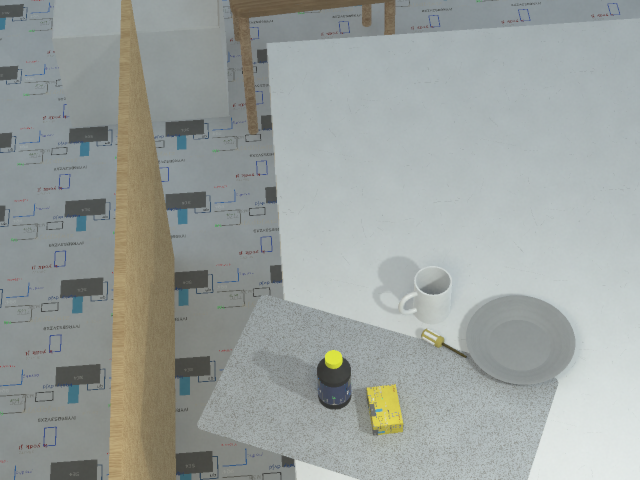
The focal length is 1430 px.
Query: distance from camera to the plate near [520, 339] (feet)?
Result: 9 ft.
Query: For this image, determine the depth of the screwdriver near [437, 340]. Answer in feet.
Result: 9 ft.
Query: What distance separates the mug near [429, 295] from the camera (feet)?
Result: 8 ft.
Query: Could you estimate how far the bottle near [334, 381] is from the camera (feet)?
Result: 8 ft.
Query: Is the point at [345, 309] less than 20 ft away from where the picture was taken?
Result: Yes.
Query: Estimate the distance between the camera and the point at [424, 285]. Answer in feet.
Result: 9 ft.
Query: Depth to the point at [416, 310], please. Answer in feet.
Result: 9 ft.
